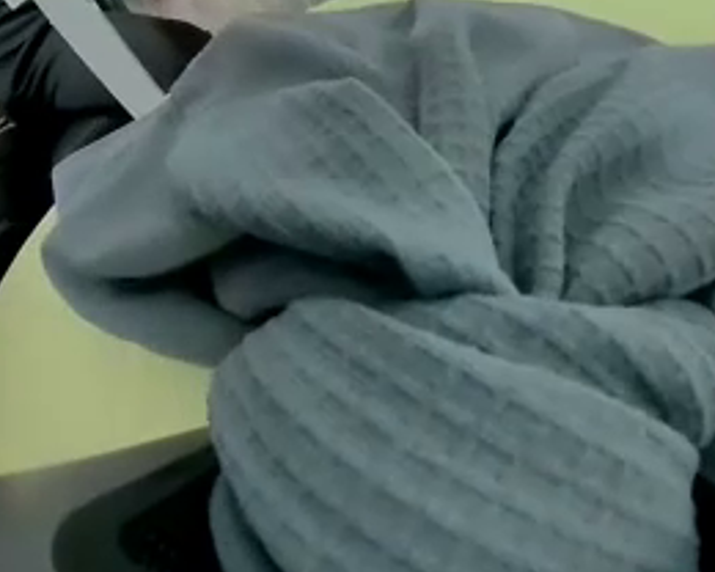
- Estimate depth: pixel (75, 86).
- 0.630 m
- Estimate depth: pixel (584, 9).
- 0.159 m
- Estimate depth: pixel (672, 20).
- 0.143 m
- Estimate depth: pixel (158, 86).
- 0.522 m
